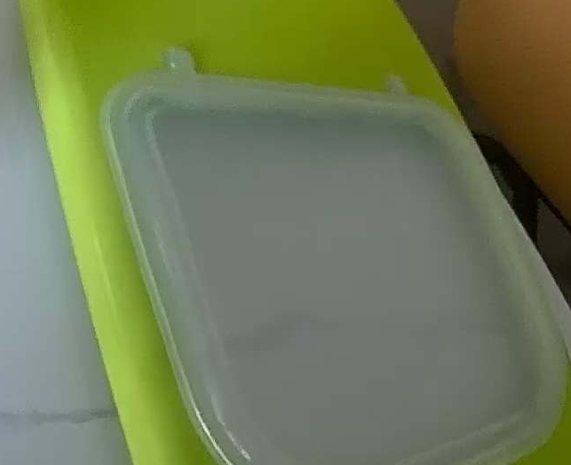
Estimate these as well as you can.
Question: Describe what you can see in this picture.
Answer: A see-through, rounded rectangular piece that looks like a plastic lid or shallow container lies over a bright lime green object. A pale surface with grey streaks shows at the left. Part of an orange-brown object and something dark are at the right.

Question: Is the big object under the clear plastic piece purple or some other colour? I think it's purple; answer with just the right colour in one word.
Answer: Green

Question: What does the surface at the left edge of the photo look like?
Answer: It is a pale, whitish surface with a thin grey streak, like marble.

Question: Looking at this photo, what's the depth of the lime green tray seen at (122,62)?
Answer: 25.4 cm

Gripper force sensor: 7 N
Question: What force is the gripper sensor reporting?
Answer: The gripper force sensor reports 7 N.

